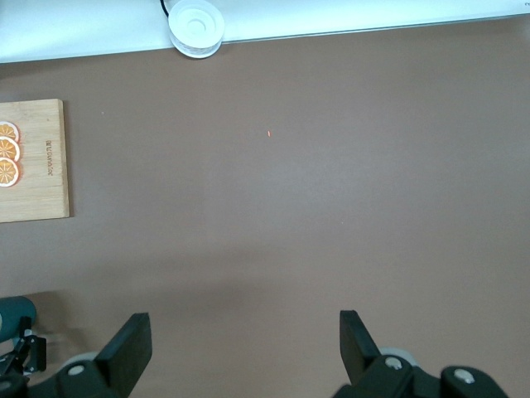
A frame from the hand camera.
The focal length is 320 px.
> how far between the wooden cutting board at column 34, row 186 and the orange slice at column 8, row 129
121 millimeters
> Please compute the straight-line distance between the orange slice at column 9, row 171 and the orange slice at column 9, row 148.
44 millimeters
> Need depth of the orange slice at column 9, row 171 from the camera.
620 millimeters
